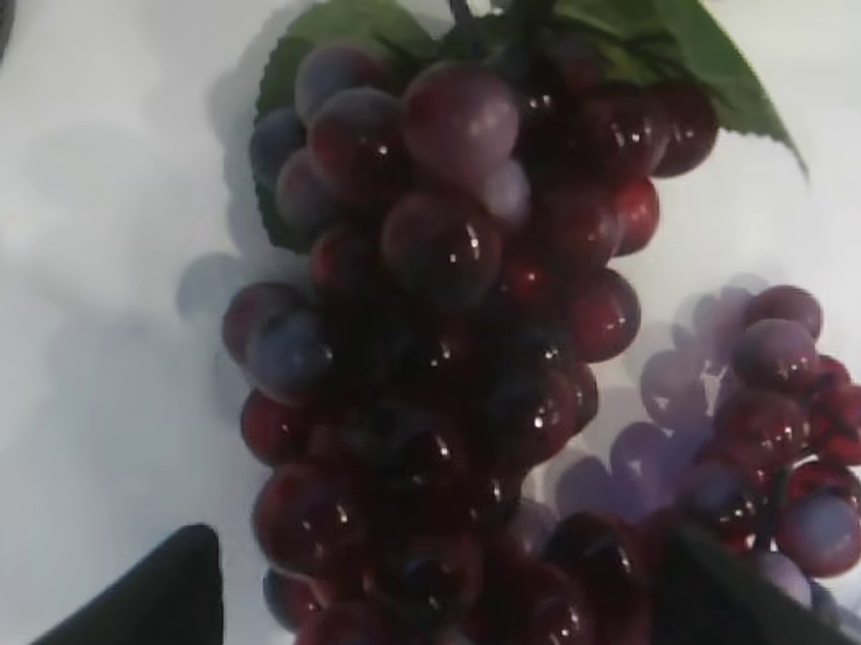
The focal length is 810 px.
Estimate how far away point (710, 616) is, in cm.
10.0
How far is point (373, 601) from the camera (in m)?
0.12
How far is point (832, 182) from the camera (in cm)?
22.7
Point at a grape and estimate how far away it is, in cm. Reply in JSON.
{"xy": [280, 135], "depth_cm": 15.6}
